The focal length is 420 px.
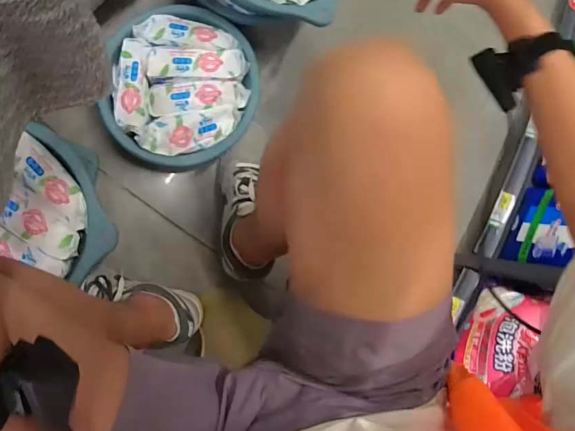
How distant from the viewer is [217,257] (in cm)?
73.2

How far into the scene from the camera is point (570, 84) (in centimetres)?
29.6

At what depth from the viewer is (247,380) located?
0.447 meters

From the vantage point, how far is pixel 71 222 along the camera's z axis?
50.1 centimetres

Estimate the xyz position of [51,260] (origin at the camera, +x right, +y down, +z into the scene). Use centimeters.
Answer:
(-31.0, 6.5, 48.9)

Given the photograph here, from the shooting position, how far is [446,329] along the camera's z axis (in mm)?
396

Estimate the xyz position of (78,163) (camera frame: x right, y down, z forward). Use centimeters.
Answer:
(-27.7, -6.1, 50.3)

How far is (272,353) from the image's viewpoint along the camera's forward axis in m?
0.527

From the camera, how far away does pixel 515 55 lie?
13.31 inches

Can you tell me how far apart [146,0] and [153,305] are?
0.538 meters

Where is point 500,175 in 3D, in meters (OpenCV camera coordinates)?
(0.503, -0.087, 0.905)

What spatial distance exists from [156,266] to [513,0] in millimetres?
657

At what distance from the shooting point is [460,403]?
1.246ft

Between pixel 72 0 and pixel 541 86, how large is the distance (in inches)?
14.36

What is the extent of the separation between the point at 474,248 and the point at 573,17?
0.840 m

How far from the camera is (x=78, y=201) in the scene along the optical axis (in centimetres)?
50.5
